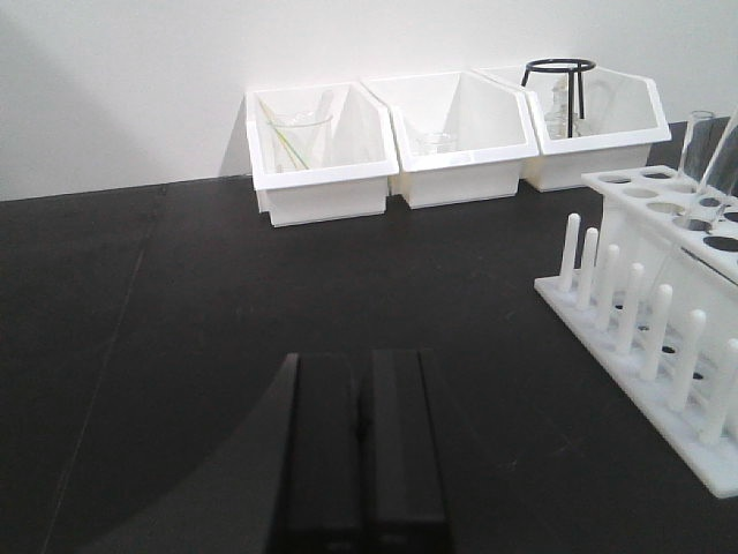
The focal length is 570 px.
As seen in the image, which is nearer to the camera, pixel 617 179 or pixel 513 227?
pixel 617 179

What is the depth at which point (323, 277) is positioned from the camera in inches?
20.98

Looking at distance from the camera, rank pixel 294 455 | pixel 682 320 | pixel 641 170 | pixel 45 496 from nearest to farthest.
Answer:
1. pixel 294 455
2. pixel 45 496
3. pixel 682 320
4. pixel 641 170

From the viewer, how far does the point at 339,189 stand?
626 millimetres

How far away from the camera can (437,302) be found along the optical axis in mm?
480

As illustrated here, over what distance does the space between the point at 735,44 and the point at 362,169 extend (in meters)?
0.680

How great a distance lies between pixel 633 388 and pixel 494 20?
0.598 metres

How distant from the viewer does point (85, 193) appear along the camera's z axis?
0.789 metres

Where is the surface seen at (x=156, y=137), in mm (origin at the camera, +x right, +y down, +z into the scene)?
(-278, -157, 782)

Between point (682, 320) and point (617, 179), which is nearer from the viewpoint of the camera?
point (682, 320)

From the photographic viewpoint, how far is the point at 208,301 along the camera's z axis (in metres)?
0.506

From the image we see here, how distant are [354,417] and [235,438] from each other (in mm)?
20

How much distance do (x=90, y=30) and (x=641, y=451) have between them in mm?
737

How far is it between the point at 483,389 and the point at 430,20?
0.574 meters

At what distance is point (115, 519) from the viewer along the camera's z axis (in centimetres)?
30.7

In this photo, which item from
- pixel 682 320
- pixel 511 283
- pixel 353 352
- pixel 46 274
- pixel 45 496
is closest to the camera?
pixel 45 496

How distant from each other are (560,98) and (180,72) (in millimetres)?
491

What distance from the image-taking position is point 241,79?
76.8 cm

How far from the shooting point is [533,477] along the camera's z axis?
31.4 cm

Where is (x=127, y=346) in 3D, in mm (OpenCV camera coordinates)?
(-184, 75, 452)

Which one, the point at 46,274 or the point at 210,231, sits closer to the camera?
the point at 46,274

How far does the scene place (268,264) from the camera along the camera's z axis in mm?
562

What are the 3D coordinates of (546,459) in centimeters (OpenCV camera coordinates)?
(10.6, 11.8, 32.5)
